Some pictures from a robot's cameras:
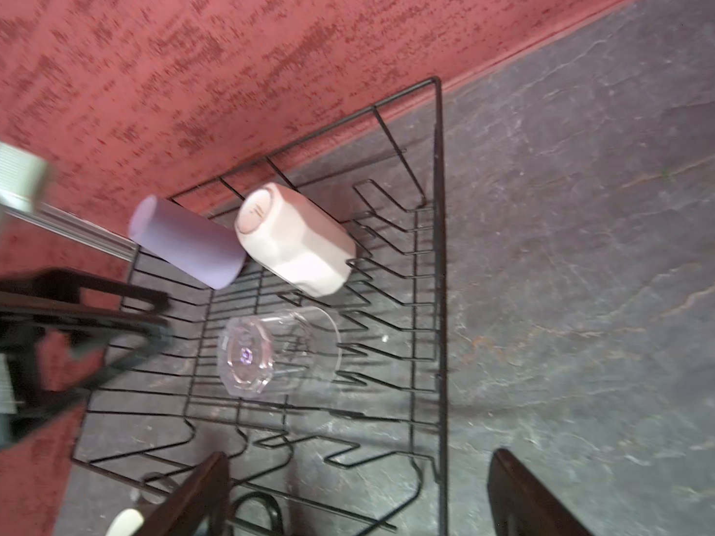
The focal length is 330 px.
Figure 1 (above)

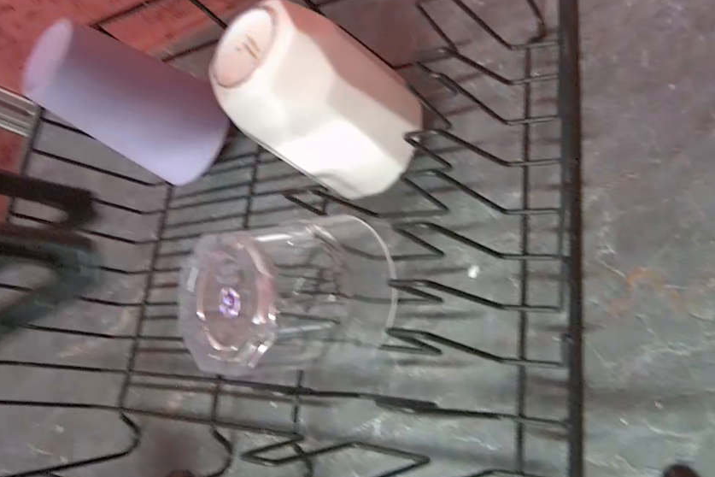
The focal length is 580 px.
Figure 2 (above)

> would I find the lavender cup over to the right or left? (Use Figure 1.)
left
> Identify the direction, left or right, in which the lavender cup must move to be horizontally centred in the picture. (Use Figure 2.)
right
